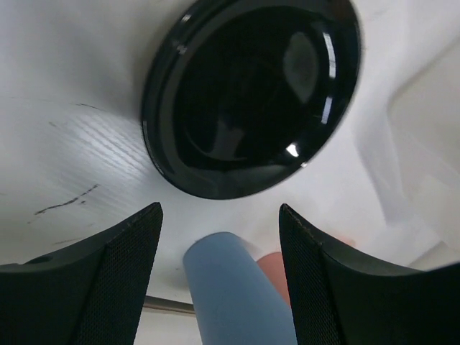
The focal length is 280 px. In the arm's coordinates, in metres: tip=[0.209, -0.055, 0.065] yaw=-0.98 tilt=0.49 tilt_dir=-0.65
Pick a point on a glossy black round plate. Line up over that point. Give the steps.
Glossy black round plate: at (251, 83)
Where the gripper would land: (189, 159)
Offset right in the image ~ 0.046 m
Offset up in the image ~ 0.040 m
Image right, in the arm's axes = (cos(yaw), sin(yaw)) = (cos(-0.98), sin(-0.98)) = (0.557, -0.830)
Image up, in the arm's axes = (-sin(yaw), cos(yaw)) = (0.830, 0.557)
Move = offset right * image right + offset up * image up = 0.046 * (0.557, -0.830) + 0.040 * (0.830, 0.557) = (0.059, -0.016) m
New position = tip + move = (0.209, -0.055) + (0.059, -0.016) = (0.268, -0.071) m
Length of the move = sqrt(0.059**2 + (-0.016)**2) = 0.061 m
Already lined up (within 0.02 m)? 0.061 >= 0.02, so no
